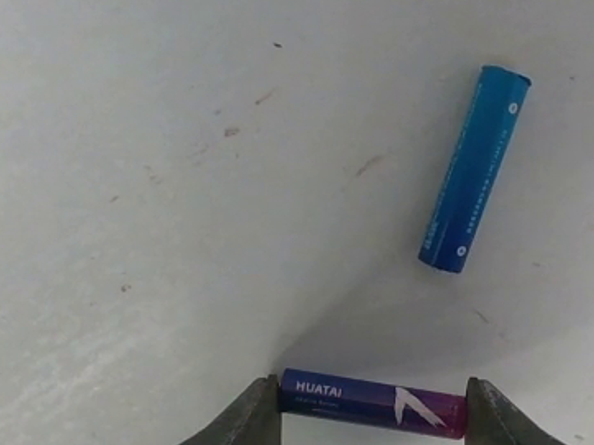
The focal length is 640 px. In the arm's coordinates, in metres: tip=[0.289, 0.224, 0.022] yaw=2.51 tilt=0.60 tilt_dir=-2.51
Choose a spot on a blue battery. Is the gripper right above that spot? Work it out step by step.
Blue battery: pixel (501, 91)
Spot straight below the gripper: (373, 388)
Gap right in the picture ≈ 0.026 m
Gap up in the picture ≈ 0.066 m
Picture right, in the arm's axes = (cos(yaw), sin(yaw)) = (cos(2.51), sin(2.51)) = (-0.807, 0.590)
Picture up, in the arm's axes = (-sin(yaw), cos(yaw)) = (-0.590, -0.807)
Move = gap right * picture right + gap up * picture up = 0.026 * (-0.807, 0.590) + 0.066 * (-0.590, -0.807) = (-0.060, -0.038) m
Target = tip + move = (0.289, 0.224) + (-0.060, -0.038) = (0.229, 0.186) m
Distance to move = sqrt((-0.060)^2 + (-0.038)^2) = 0.071 m
Lined up (within 0.02 m)? 0.071 >= 0.02, so no
